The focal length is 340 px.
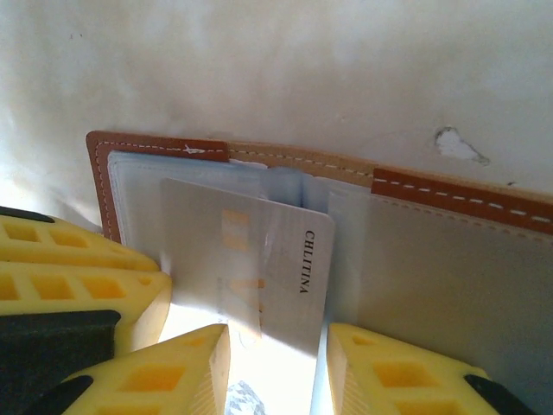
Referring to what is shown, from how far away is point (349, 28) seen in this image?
0.246 ft

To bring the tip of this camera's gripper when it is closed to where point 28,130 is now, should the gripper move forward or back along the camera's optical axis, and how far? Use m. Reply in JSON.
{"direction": "forward", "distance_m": 0.044}

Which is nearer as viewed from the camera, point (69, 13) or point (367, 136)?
point (367, 136)

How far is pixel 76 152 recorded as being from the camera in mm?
129

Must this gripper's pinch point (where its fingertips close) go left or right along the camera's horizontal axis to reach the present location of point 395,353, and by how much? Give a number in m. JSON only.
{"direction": "right", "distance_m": 0.025}

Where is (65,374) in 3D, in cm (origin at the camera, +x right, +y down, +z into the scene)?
(-4.2, 3.2, 6.6)

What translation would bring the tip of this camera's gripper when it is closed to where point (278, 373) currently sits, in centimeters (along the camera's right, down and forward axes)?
(0.0, 1.3, 0.8)

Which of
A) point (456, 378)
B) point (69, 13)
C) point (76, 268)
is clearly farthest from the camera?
point (69, 13)

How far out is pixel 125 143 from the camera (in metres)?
0.111

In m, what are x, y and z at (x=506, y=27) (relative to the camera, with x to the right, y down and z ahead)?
(0.043, -0.035, 0.063)

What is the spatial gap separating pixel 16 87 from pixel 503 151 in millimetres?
164

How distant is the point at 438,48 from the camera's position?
0.227 ft

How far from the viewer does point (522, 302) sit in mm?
67

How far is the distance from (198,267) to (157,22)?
0.236ft

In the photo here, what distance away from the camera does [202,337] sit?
8.1 cm

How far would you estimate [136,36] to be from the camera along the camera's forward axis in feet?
0.326

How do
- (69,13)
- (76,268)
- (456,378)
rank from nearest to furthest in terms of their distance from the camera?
1. (456,378)
2. (76,268)
3. (69,13)

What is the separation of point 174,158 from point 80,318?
5.2 centimetres

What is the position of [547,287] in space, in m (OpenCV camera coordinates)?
(0.051, 0.014, 0.064)

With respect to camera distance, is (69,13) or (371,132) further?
(69,13)

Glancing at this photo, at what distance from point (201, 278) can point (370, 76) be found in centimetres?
7.4

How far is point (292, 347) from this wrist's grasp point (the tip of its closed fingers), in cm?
0.6

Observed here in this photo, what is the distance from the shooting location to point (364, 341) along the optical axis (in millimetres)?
79

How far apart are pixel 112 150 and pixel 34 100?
4.7 centimetres

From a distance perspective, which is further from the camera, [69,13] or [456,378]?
[69,13]

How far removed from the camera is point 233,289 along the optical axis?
0.100 meters

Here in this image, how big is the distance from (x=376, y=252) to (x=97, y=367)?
63 millimetres
